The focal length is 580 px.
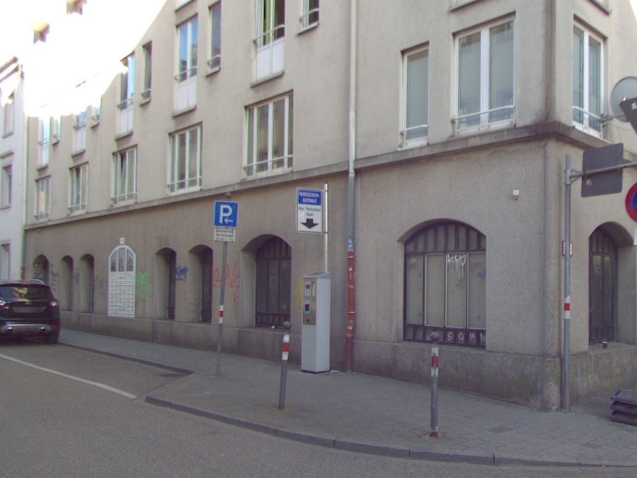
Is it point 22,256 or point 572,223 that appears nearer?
point 572,223

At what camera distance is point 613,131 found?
8455mm

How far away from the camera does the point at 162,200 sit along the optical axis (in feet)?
49.9

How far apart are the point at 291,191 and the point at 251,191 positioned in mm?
1323

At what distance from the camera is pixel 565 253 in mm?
7319

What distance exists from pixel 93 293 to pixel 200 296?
6.49 m

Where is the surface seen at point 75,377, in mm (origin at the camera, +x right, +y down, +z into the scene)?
(-4111, 2321, 10485)

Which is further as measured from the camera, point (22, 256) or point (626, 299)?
point (22, 256)

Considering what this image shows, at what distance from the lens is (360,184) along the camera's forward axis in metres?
10.0

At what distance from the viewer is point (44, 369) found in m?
11.7

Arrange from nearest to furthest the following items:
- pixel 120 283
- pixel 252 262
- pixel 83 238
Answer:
pixel 252 262 → pixel 120 283 → pixel 83 238

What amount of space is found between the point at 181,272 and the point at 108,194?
4.89 m

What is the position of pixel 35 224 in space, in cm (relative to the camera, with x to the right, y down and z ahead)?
(-1031, -47, 2306)

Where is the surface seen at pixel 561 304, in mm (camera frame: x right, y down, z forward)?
(3169, 823, 7254)

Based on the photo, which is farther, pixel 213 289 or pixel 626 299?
pixel 213 289

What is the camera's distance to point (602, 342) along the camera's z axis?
29.2ft

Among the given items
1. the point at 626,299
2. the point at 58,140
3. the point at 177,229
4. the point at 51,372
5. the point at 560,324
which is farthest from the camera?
the point at 58,140

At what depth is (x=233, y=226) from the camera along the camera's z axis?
993 centimetres

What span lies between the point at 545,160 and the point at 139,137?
39.9ft

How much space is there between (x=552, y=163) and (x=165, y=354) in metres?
9.68

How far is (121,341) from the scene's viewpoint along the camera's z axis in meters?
16.6

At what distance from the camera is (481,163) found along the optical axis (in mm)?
8149

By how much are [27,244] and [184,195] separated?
12051 millimetres
